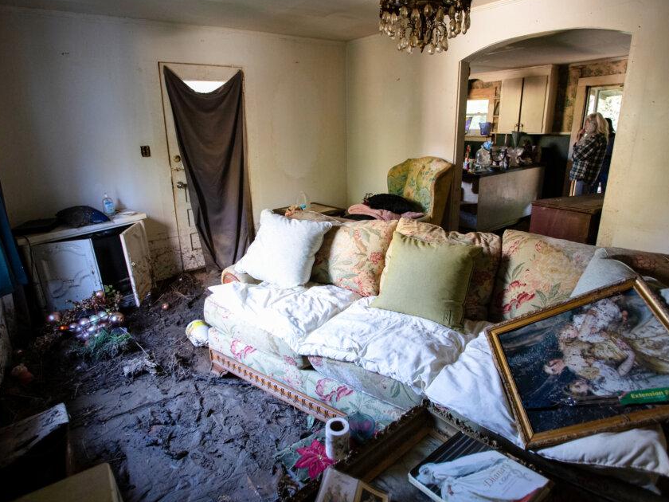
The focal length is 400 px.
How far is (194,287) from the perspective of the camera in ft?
12.6

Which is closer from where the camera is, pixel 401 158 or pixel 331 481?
pixel 331 481

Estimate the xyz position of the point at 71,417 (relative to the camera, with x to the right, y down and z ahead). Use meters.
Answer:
(-1.41, 0.89, 2.17)

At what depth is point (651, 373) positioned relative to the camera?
4.06 feet

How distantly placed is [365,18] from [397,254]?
2.68m

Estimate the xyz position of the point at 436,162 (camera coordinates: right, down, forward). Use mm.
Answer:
(1002, -874, 3898)

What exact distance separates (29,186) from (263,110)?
89.6 inches

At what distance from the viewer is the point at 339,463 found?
123 centimetres

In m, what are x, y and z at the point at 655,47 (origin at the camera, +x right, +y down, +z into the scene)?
(2.04, -1.30, 2.52)

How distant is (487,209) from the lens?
4.67m

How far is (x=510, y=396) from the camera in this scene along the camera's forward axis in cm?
142

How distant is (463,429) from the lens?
1.36 metres

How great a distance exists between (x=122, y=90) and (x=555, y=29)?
3640 millimetres

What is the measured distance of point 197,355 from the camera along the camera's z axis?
272cm

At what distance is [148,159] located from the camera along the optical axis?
3.81 metres

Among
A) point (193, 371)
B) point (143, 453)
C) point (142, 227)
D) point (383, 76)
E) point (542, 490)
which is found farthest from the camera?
point (383, 76)

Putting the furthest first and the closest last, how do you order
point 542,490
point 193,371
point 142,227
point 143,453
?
point 142,227 → point 193,371 → point 143,453 → point 542,490

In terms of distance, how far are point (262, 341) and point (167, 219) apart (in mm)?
2425

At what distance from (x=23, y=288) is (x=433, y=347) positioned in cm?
296

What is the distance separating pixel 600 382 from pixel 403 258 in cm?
103

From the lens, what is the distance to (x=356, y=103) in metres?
4.88

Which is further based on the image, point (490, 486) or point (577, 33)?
point (577, 33)

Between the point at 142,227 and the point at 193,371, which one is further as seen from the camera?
the point at 142,227
